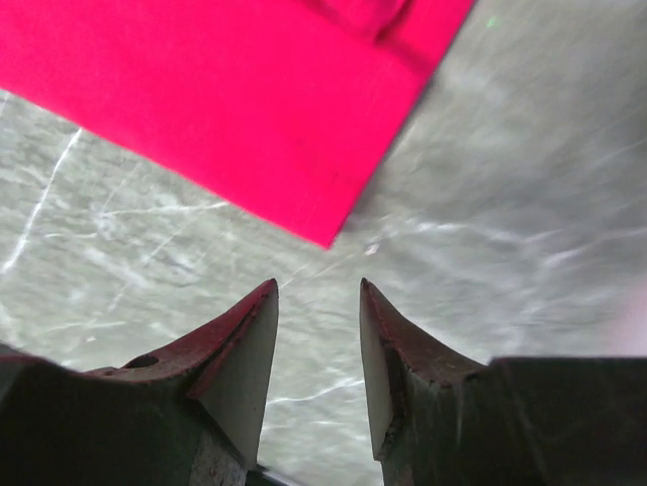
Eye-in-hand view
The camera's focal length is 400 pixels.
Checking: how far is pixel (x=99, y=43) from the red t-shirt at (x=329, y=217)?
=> They're about 13.6 centimeters apart.
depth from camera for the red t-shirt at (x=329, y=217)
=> Maybe 20.6 centimeters.
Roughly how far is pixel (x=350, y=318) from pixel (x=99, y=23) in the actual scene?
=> It comes to 20.0 centimeters.
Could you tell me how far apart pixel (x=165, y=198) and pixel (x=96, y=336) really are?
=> That's roughly 17.2 centimeters.
